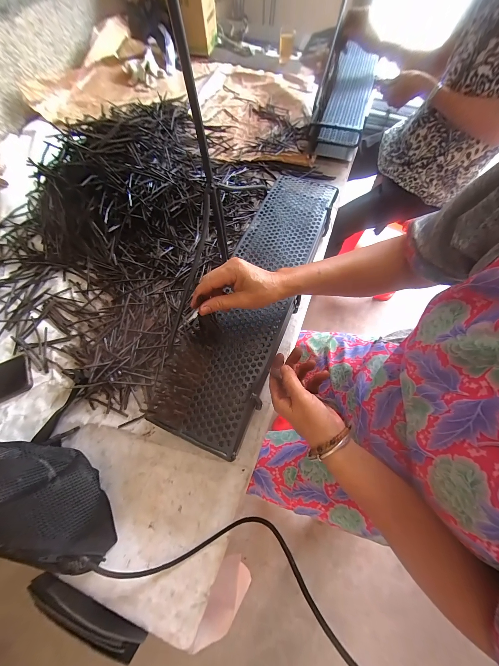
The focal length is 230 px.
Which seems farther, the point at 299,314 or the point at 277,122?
the point at 277,122

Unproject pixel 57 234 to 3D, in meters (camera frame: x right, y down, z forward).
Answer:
(-0.451, -0.232, 0.535)

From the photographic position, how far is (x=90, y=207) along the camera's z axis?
50.5 centimetres

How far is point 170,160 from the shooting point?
2.050 feet

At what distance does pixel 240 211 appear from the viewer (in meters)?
0.614

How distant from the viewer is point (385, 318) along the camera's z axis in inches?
43.75

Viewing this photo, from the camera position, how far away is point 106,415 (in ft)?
1.324

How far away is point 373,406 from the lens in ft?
1.103

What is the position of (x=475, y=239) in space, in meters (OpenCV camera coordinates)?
(0.223, -0.092, 0.225)

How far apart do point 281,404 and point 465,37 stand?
1.118 metres

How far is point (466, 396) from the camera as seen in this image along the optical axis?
0.695 ft

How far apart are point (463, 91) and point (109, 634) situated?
52.28 inches

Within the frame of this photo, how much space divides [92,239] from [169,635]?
27.54 inches

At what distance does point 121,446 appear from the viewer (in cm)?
38.2

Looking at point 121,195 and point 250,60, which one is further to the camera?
point 250,60

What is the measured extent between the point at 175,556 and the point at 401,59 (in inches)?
64.69

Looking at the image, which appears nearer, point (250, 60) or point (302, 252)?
point (302, 252)

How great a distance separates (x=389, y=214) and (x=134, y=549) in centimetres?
106.9

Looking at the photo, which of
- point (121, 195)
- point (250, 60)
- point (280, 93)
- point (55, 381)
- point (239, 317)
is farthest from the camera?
point (250, 60)

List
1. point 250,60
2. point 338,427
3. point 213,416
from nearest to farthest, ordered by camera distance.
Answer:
point 338,427, point 213,416, point 250,60

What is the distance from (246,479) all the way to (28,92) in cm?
124.7

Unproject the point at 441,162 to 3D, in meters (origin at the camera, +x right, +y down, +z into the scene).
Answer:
(0.585, -0.518, 0.692)

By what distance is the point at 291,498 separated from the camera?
0.403 metres
